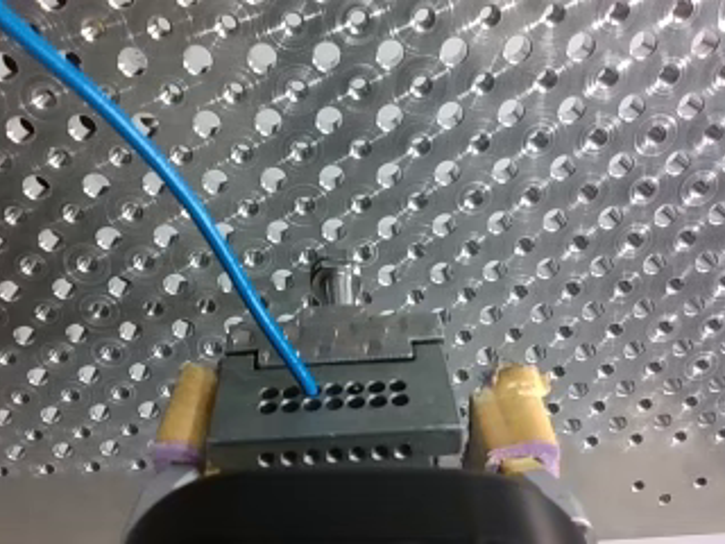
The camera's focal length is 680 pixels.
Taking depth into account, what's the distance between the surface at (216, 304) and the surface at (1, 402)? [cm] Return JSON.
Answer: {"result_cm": 10.1}
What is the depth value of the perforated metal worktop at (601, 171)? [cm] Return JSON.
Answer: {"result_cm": 23.9}
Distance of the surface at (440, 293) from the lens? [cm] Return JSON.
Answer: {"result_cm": 26.0}
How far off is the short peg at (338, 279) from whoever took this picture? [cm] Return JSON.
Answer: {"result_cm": 24.7}
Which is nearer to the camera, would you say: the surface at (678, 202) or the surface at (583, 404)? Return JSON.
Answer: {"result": "surface at (678, 202)"}
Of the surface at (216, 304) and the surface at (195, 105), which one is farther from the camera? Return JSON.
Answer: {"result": "surface at (216, 304)"}
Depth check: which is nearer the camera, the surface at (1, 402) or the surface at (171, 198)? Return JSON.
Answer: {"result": "surface at (171, 198)"}
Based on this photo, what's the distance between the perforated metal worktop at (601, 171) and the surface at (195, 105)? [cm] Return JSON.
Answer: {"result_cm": 13.9}
